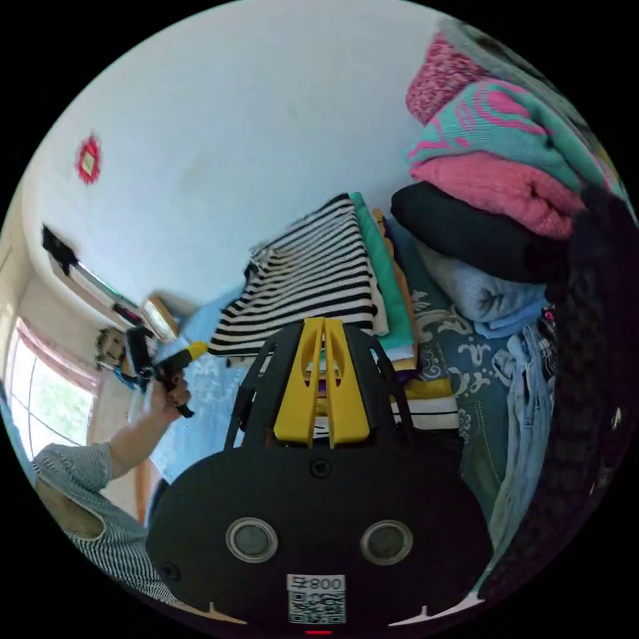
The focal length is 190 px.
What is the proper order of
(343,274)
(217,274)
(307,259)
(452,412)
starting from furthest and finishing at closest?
(217,274)
(307,259)
(343,274)
(452,412)

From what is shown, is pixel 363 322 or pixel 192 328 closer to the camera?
pixel 363 322

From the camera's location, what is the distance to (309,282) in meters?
0.33

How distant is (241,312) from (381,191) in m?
0.63

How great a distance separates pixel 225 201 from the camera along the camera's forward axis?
61.9 cm

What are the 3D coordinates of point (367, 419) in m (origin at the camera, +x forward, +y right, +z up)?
(0.064, 0.017, -0.035)

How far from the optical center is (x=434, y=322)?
1.056 feet

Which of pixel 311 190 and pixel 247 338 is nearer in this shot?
pixel 247 338

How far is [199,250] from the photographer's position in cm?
81.1

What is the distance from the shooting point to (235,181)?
0.56 metres

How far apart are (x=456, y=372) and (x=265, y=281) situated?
1.356 ft

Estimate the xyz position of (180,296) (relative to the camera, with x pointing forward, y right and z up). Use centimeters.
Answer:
(111.0, -101.3, 20.4)

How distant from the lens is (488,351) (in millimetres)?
239

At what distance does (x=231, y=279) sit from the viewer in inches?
37.88

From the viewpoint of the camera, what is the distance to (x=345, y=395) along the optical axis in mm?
72

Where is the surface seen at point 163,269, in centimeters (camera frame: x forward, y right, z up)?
(91.0, -101.4, 35.6)

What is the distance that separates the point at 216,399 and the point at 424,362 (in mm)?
659

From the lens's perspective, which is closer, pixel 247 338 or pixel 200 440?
pixel 247 338

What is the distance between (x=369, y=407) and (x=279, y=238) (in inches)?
19.46

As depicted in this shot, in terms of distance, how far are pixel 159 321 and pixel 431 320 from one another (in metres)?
1.79

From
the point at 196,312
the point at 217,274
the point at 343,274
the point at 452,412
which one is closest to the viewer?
the point at 452,412

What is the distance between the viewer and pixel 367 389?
7.4 centimetres

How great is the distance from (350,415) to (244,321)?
12.58 inches
